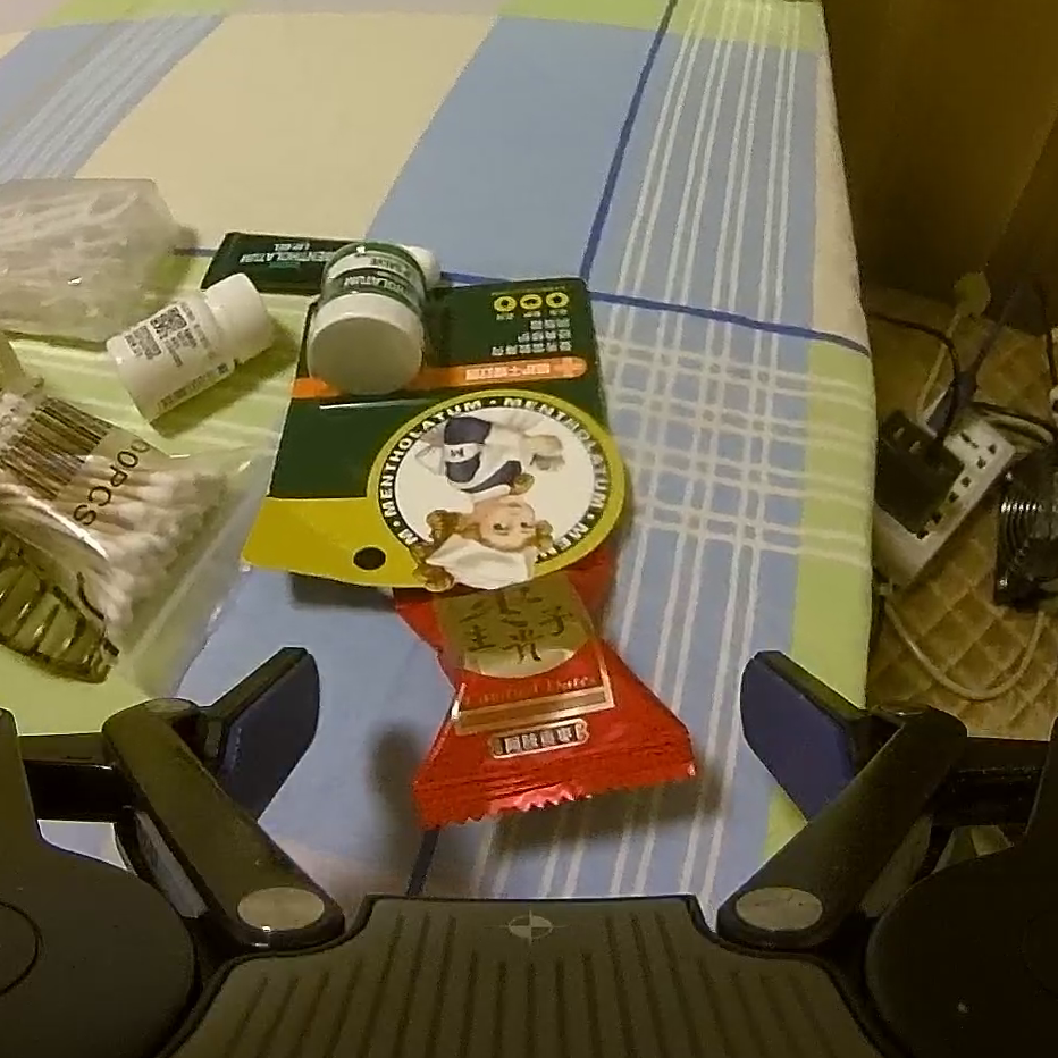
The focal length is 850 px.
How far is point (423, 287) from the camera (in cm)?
24.5
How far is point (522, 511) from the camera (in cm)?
21.6
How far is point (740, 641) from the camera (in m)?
0.203
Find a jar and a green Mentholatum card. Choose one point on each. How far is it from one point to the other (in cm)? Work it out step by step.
Jar: pixel (368, 322), depth ≈ 22.3 cm
Green Mentholatum card: pixel (463, 448), depth ≈ 23.0 cm
Gap in the image plane ≈ 4.2 cm
Depth gap = 23.0 - 22.3 = 0.7 cm
Straight-line distance = sqrt(gap in the image plane^2 + depth gap^2) = sqrt(4.2^2 + 0.7^2) = 4.3 cm
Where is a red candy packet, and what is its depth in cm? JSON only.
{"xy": [543, 697], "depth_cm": 16.0}
